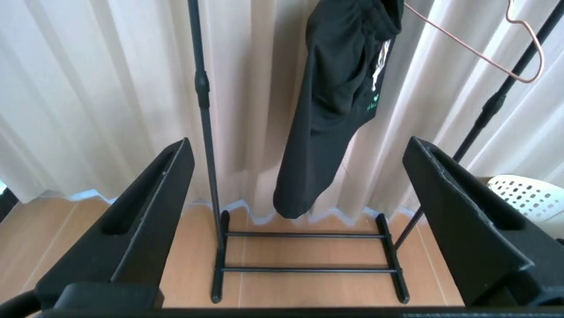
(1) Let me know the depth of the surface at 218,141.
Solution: It's roughly 109.0 cm from the lens.
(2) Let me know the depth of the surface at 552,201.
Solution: It's roughly 123.8 cm from the lens.
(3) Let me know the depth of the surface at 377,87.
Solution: It's roughly 81.6 cm from the lens.
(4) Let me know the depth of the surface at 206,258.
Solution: It's roughly 125.3 cm from the lens.
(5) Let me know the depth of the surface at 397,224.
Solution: It's roughly 144.4 cm from the lens.
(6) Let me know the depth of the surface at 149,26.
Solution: It's roughly 77.8 cm from the lens.
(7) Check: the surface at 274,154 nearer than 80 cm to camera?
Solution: No.
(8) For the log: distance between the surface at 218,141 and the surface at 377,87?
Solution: roughly 59.5 cm
